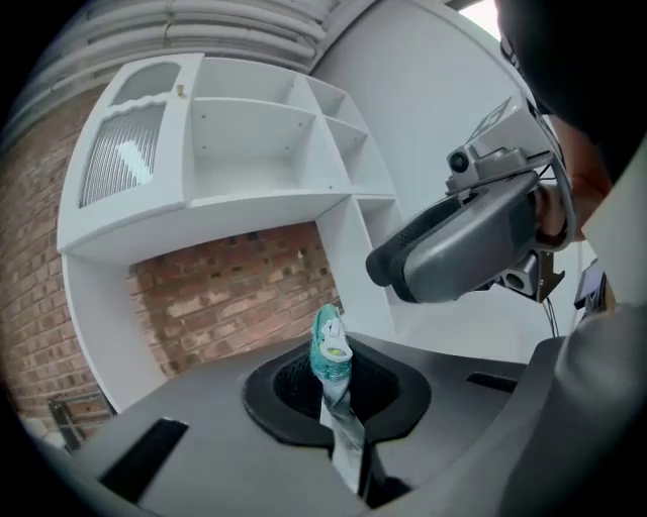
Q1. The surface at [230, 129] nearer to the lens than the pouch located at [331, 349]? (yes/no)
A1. no

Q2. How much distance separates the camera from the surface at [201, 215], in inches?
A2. about 9.9 in

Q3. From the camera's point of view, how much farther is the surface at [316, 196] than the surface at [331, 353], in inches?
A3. about 12.0 in

